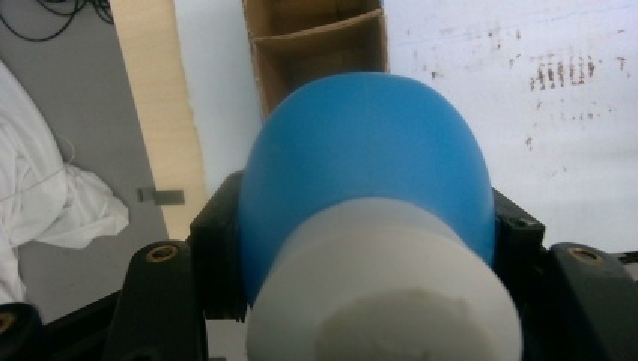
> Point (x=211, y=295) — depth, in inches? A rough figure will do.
3
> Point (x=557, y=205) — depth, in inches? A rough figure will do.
16
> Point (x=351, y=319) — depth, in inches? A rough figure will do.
2
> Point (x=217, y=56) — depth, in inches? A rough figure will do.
16
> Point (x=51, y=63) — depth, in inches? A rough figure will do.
43
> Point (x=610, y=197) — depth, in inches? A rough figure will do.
16
